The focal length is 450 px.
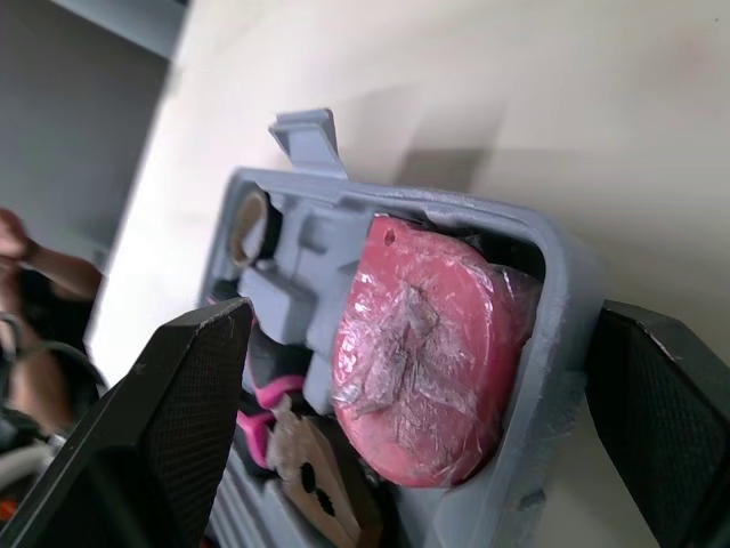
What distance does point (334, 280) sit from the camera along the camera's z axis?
15.2cm

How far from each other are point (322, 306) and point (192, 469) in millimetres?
93

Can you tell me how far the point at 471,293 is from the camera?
3.52 inches

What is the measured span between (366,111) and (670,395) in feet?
0.54

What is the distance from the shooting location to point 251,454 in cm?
16.4

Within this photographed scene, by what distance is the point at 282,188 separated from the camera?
0.18 m

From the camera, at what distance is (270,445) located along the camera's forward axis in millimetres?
155

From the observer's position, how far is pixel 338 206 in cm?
14.5

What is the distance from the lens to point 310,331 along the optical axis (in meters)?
0.16

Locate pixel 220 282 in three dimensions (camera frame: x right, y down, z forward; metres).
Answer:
(-0.079, 0.003, 0.239)

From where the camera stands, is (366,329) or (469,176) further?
(469,176)

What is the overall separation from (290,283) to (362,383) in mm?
69

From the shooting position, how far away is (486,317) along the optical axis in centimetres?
8.5

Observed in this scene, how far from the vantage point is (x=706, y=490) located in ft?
0.20

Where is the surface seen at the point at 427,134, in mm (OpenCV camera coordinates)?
(21, -51, 157)

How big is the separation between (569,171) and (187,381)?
0.10m

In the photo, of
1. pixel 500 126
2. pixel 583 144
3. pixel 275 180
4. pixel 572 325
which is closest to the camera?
pixel 572 325

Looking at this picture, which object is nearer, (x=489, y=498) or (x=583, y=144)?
(x=489, y=498)

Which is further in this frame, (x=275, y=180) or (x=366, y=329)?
(x=275, y=180)

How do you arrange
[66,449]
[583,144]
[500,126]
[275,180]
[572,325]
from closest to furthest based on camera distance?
[66,449] → [572,325] → [583,144] → [500,126] → [275,180]

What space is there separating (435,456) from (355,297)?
0.04 meters

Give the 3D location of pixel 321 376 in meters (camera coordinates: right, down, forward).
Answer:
(-0.015, 0.033, 0.148)

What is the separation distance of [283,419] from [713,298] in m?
0.12
